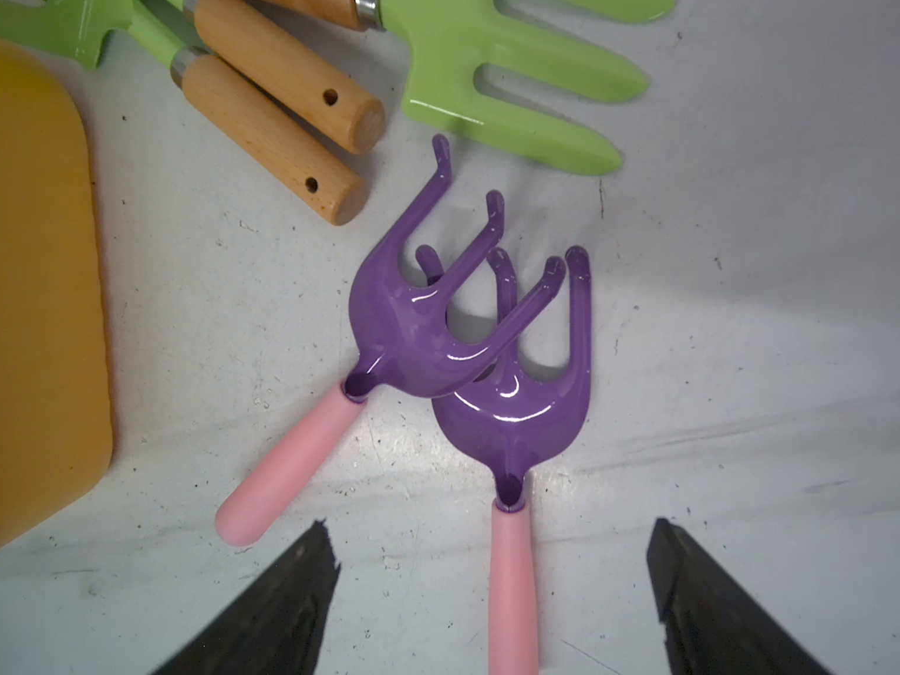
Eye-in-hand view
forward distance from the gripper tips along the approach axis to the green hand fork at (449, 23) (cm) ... 11.7
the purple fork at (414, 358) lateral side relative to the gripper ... left
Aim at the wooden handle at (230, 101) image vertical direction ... up
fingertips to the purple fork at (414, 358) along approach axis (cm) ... 8.3
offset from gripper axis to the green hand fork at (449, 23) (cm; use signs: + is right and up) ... -1.9, 11.6
